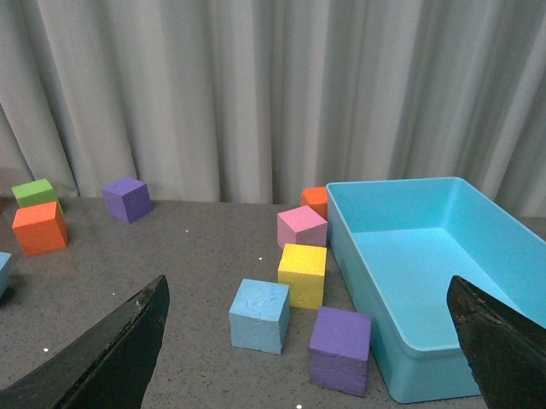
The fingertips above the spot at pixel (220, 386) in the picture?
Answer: Yes.
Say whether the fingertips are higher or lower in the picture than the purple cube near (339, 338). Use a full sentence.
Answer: The fingertips are higher in the picture.
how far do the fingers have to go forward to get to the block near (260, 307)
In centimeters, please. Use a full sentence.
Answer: Only counting the approach direction, the block near (260, 307) is forward of the fingertip plane by 20.3 cm.
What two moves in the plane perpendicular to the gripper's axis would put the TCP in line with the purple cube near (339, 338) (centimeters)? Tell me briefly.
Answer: You'd move 5.9 cm to the right and 21.6 cm down.
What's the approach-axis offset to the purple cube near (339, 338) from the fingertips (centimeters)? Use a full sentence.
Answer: Only counting the approach direction, the purple cube near (339, 338) is forward of the fingertip plane by 15.5 cm.
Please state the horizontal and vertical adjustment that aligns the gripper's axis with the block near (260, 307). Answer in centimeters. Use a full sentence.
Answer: It's 2.3 cm to the left and 22.1 cm down in the gripper's frame.
